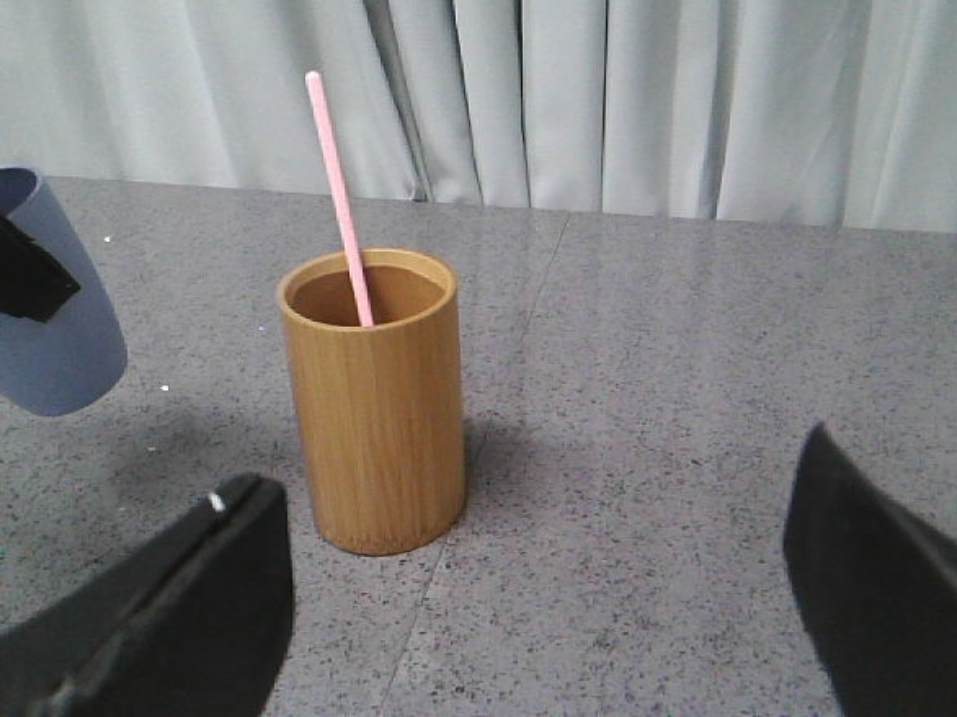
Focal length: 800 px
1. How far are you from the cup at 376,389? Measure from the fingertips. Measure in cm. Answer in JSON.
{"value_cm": 24.2}
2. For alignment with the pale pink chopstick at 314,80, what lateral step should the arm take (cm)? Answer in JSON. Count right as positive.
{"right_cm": -10.3}
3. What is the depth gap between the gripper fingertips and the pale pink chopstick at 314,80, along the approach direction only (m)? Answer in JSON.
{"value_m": 0.303}
